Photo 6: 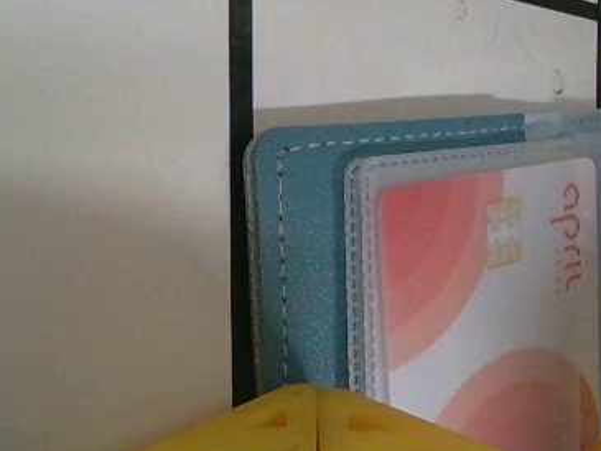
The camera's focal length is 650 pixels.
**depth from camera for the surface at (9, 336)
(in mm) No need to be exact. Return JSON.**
{"result_mm": 74}

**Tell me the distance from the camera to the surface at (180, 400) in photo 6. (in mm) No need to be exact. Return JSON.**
{"result_mm": 88}

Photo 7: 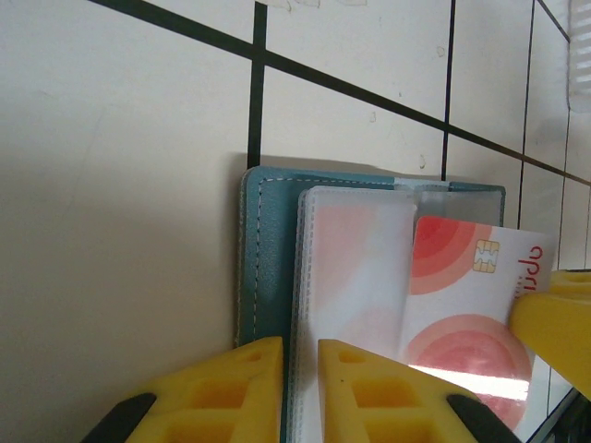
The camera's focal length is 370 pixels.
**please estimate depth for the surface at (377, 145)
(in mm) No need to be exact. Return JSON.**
{"result_mm": 126}

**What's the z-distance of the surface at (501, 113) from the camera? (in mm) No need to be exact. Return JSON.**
{"result_mm": 197}

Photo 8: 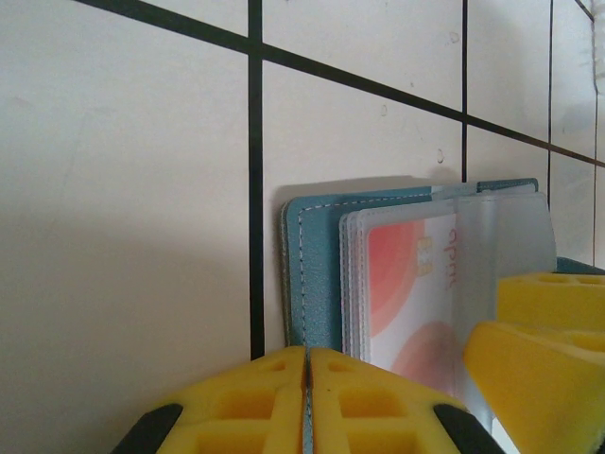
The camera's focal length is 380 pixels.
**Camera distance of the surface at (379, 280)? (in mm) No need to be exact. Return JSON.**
{"result_mm": 99}

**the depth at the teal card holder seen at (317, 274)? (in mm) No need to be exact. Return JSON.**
{"result_mm": 92}

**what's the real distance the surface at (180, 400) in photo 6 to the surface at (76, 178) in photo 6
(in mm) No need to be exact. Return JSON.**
{"result_mm": 33}

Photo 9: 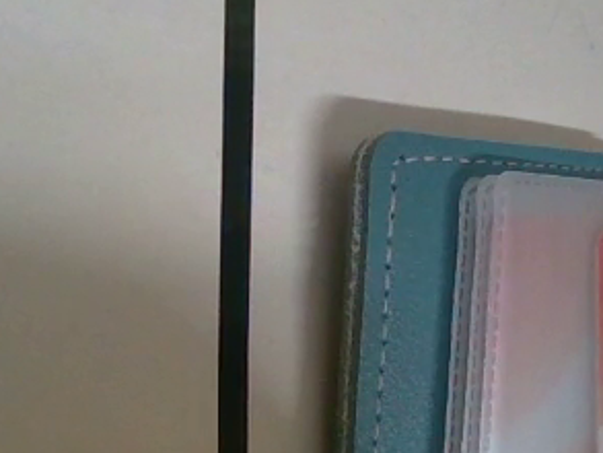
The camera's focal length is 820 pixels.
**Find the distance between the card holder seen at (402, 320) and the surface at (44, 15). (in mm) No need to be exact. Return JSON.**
{"result_mm": 50}

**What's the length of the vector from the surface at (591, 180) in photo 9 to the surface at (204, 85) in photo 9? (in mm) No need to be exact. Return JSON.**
{"result_mm": 60}

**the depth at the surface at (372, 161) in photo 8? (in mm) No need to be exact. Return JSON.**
{"result_mm": 115}

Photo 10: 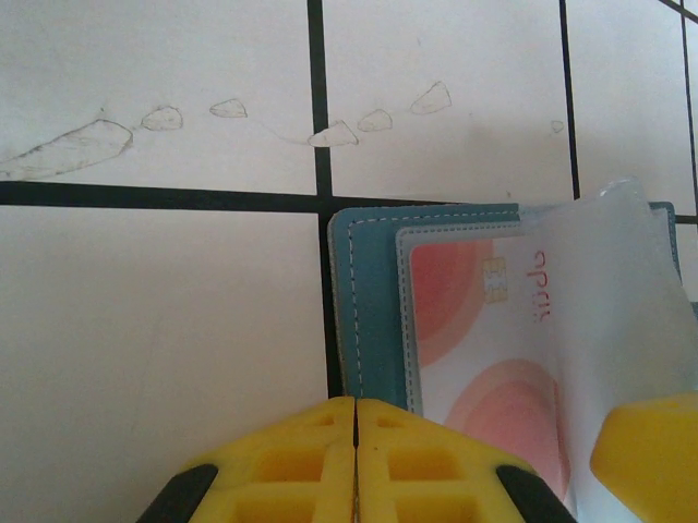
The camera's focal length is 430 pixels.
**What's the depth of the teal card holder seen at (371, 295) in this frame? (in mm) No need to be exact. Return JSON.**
{"result_mm": 94}

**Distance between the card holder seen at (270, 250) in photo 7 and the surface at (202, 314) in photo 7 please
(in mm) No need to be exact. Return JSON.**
{"result_mm": 22}

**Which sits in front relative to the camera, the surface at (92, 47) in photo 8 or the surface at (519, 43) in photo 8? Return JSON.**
{"result": "surface at (92, 47) in photo 8"}

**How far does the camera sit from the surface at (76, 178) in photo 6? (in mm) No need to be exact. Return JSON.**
{"result_mm": 77}

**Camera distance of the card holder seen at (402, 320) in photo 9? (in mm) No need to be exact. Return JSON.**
{"result_mm": 95}

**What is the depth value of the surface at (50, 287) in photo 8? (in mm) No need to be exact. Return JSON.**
{"result_mm": 63}

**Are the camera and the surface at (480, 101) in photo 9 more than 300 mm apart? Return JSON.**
{"result": false}

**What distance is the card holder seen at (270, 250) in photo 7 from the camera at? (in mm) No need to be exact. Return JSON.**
{"result_mm": 92}

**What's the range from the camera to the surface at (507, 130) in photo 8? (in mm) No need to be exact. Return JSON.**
{"result_mm": 176}

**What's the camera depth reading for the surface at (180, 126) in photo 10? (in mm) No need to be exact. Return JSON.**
{"result_mm": 81}

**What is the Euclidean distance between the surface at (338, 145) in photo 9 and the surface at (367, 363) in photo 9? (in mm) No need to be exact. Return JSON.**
{"result_mm": 26}

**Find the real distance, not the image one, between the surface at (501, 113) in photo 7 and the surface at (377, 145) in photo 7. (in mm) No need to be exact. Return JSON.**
{"result_mm": 116}

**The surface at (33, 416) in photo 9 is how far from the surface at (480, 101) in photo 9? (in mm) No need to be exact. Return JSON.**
{"result_mm": 72}

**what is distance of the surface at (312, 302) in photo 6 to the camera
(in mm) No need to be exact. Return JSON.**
{"result_mm": 93}

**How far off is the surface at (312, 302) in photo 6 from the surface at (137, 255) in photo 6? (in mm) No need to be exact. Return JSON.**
{"result_mm": 26}

